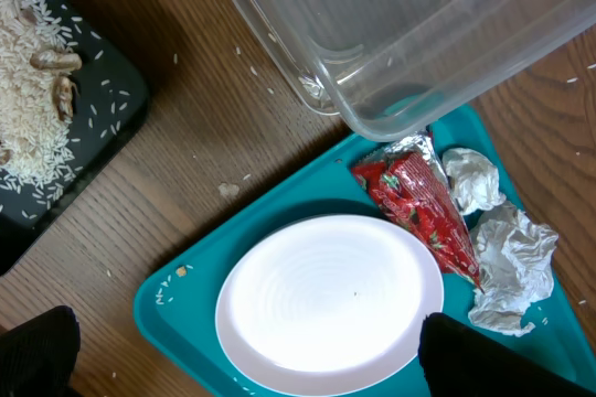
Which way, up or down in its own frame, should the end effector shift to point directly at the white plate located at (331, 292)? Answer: Down.
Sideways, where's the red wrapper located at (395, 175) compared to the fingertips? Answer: Right by 0.098m.
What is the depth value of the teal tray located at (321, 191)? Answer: Around 0.269m.
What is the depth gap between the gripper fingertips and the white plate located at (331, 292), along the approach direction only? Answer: Around 0.166m.
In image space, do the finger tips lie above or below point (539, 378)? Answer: Above.
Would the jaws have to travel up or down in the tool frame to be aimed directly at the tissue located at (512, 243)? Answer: Down.
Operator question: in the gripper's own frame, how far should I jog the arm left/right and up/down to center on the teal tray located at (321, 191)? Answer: Right by 0.053m, down by 0.041m.
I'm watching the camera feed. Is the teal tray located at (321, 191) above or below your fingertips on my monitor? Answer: Above.
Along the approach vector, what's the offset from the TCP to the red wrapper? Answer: Around 0.153m.
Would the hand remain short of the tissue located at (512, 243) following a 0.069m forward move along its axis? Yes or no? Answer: Yes.
